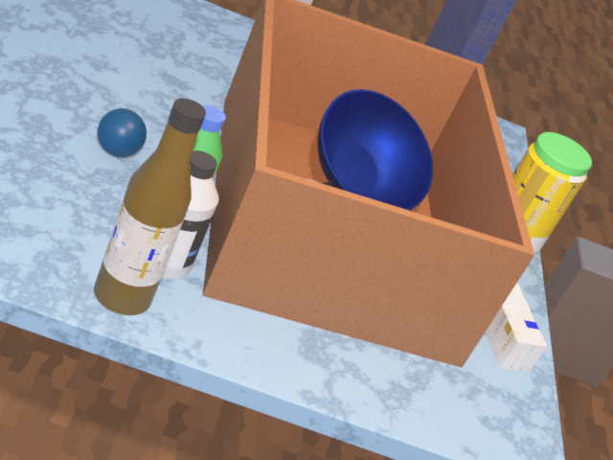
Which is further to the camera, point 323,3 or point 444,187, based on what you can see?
point 323,3

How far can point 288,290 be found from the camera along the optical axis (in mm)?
1121

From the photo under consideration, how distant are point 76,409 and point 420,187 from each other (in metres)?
1.017

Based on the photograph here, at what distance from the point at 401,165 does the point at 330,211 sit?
0.899 ft

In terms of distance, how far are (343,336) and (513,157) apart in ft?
1.914

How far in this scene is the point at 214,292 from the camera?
1.122 metres

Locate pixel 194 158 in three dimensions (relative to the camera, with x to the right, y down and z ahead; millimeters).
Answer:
(-111, -71, 1067)

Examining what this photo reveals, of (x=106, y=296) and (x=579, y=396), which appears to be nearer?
(x=106, y=296)

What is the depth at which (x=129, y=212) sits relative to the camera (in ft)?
3.266

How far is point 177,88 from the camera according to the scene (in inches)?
56.02

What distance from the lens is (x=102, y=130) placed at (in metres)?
1.226

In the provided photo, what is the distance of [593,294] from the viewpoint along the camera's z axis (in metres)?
2.510

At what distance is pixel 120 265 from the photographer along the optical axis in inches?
40.42

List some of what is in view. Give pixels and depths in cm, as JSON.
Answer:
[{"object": "bottle", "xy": [150, 217], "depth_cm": 98.7}, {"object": "bowl", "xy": [374, 149], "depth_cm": 131.5}]

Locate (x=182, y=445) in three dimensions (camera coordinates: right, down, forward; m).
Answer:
(-0.237, 0.411, 2.055)

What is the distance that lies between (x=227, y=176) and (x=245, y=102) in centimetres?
9.5

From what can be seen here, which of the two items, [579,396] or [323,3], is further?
[323,3]

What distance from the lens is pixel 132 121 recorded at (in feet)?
4.025
